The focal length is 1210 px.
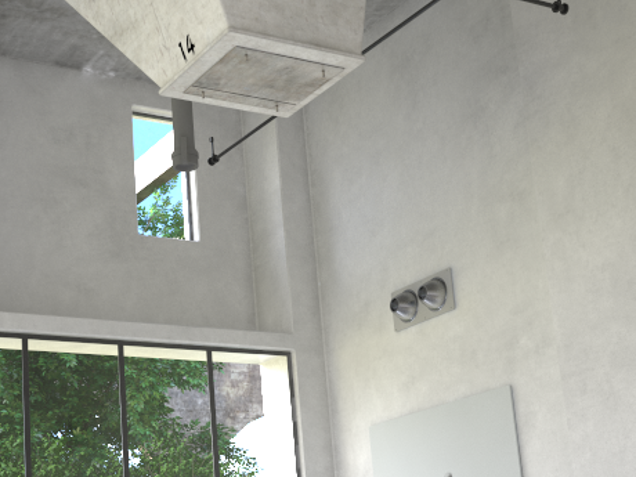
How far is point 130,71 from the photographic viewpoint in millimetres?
15319

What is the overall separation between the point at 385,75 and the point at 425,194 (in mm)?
1713

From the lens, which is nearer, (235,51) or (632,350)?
(235,51)

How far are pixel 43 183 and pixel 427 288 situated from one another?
15.6ft

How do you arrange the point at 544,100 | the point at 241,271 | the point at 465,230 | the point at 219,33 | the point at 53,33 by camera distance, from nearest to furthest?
the point at 219,33, the point at 544,100, the point at 465,230, the point at 53,33, the point at 241,271

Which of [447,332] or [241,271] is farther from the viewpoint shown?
[241,271]

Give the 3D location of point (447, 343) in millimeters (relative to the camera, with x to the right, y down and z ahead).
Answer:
(1365, 1126, 13061)

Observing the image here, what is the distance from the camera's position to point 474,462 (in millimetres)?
12442

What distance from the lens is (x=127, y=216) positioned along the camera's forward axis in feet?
48.8

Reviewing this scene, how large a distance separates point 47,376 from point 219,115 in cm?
1942

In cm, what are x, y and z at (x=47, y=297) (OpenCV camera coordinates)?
(-314, 69, 1391)

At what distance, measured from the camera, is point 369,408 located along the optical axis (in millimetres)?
14053

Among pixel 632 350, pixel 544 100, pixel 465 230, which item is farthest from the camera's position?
pixel 465 230

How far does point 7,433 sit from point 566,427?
838 inches

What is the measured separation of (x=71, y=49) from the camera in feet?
47.9

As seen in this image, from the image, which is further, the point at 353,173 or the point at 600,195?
the point at 353,173

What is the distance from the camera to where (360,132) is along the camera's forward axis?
14.8 meters

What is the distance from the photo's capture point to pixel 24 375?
41.6ft

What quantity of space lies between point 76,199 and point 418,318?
436 cm

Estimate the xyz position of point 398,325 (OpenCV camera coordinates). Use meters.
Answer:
(0.90, 0.98, 13.74)

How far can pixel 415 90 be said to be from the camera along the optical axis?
1402 centimetres

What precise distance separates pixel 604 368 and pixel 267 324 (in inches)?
218

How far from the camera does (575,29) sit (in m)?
11.4
